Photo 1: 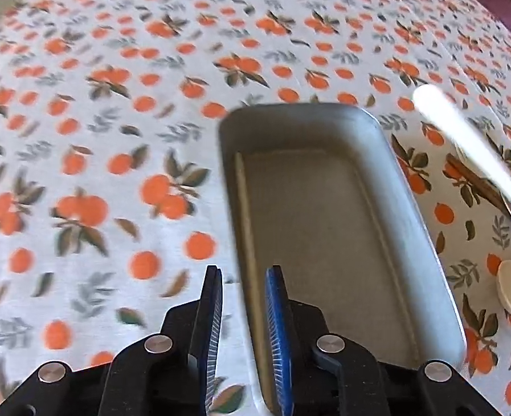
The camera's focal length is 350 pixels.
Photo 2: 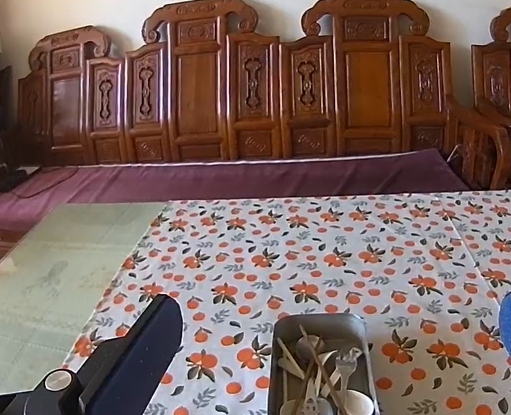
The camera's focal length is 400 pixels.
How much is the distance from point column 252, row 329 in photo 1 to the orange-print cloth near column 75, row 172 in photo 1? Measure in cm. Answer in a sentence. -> The Euclidean distance from point column 252, row 329 in photo 1 to the orange-print cloth near column 75, row 172 in photo 1 measures 19.2 centimeters.
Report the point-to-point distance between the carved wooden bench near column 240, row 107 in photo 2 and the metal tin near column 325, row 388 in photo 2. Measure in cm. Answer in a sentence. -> The distance from the carved wooden bench near column 240, row 107 in photo 2 to the metal tin near column 325, row 388 in photo 2 is 133.4 centimeters.
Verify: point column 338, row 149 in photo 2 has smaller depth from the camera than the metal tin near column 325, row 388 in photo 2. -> no
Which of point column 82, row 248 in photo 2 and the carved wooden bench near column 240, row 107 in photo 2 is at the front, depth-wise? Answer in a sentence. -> Of point column 82, row 248 in photo 2 and the carved wooden bench near column 240, row 107 in photo 2, the camera is closer to point column 82, row 248 in photo 2.
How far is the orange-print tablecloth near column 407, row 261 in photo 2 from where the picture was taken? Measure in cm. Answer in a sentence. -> The orange-print tablecloth near column 407, row 261 in photo 2 sits 70.3 centimeters from the camera.
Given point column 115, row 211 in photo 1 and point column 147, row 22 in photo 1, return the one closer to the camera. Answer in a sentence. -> Comparing point column 115, row 211 in photo 1 with point column 147, row 22 in photo 1, the nearer to the camera is point column 115, row 211 in photo 1.
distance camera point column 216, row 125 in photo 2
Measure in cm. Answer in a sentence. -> The range from the camera to point column 216, row 125 in photo 2 is 165.5 centimeters.
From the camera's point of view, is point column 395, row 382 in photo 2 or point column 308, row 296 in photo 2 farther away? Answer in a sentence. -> Of point column 308, row 296 in photo 2 and point column 395, row 382 in photo 2, the more remote from the camera is point column 308, row 296 in photo 2.
